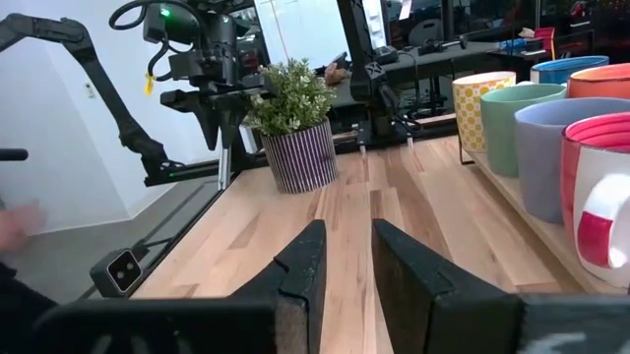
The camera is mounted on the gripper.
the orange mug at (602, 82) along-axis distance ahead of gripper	24.1 centimetres
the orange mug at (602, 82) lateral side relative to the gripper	right
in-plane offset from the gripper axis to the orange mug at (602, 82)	27.5 centimetres right, then 3.4 centimetres up
